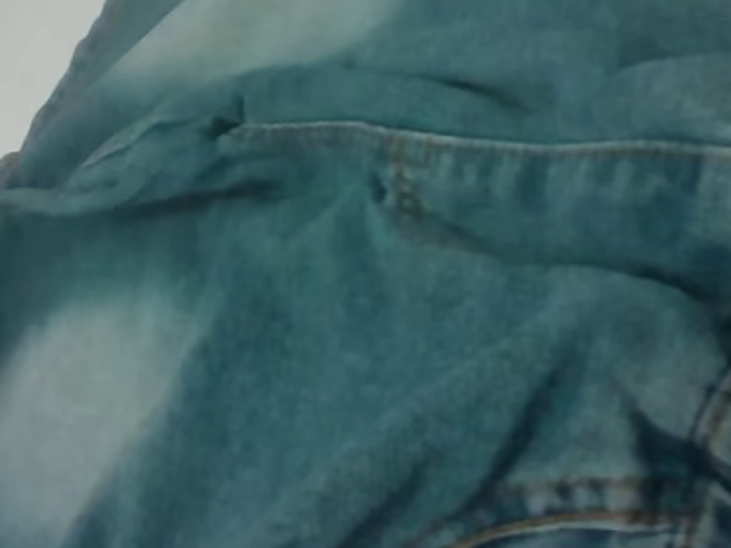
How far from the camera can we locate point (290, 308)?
0.352 metres

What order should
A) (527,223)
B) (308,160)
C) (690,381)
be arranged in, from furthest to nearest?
(308,160), (527,223), (690,381)

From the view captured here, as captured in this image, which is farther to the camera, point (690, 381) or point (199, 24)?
point (199, 24)

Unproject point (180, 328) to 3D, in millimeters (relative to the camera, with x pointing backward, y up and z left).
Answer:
(-399, -18, 62)

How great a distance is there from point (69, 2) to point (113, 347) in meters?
0.297

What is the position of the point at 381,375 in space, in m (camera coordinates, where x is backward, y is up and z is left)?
(-0.305, -0.026, -0.004)

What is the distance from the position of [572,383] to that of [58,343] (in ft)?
0.891

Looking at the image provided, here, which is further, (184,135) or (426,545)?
(184,135)

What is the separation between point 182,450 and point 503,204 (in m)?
0.133

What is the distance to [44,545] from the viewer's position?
1.314 ft

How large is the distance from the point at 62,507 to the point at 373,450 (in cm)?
15.6

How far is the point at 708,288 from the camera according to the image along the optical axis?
24.2 cm

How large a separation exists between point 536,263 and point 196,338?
0.146 m

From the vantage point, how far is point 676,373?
0.776 ft

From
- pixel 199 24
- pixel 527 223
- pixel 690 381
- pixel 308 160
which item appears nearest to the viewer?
pixel 690 381

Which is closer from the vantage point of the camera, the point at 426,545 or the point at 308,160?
the point at 426,545

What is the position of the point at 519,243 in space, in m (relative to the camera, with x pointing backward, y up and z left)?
(-0.287, 0.007, -0.037)

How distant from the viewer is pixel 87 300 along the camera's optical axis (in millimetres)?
467

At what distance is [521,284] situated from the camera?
279 millimetres

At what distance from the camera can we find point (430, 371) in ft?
0.956

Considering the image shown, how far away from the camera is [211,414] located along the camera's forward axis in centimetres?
35.9

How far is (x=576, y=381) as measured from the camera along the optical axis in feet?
0.828

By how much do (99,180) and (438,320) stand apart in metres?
0.221
